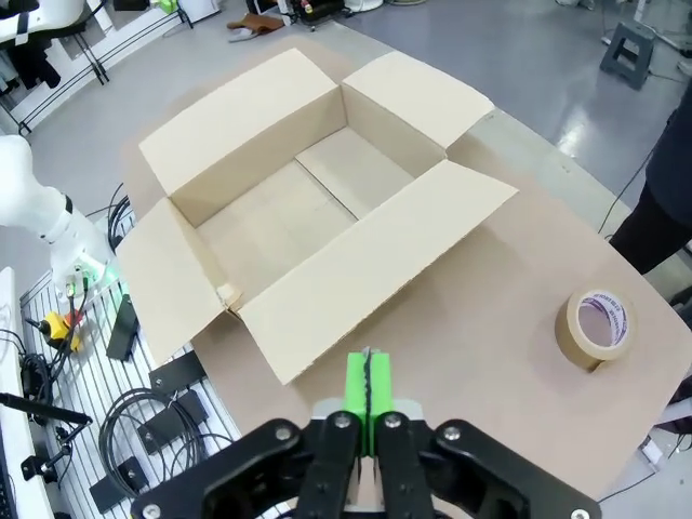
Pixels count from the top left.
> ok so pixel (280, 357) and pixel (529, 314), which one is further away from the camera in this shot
Pixel (529, 314).
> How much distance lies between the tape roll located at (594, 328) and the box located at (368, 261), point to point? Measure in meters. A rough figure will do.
Approx. 0.33 m.
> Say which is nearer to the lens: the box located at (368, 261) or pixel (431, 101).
The box located at (368, 261).
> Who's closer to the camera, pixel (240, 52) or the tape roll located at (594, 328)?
The tape roll located at (594, 328).
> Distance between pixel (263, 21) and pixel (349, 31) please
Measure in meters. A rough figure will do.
Approx. 0.79 m.
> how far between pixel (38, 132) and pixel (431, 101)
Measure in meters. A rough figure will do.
Approx. 3.98 m.
